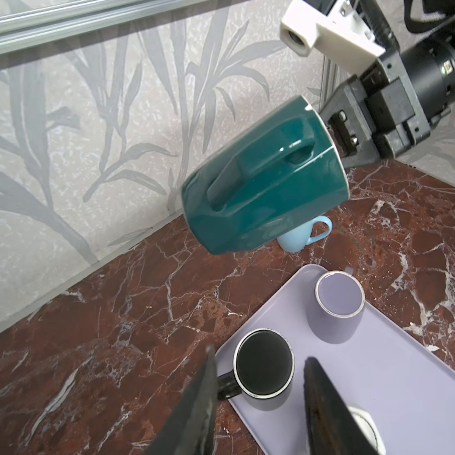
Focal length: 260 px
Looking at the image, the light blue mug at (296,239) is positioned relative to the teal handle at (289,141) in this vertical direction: down.
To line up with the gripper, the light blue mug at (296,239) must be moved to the left in this image.
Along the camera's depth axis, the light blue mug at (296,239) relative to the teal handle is farther.
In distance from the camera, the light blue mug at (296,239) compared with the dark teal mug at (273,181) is farther.
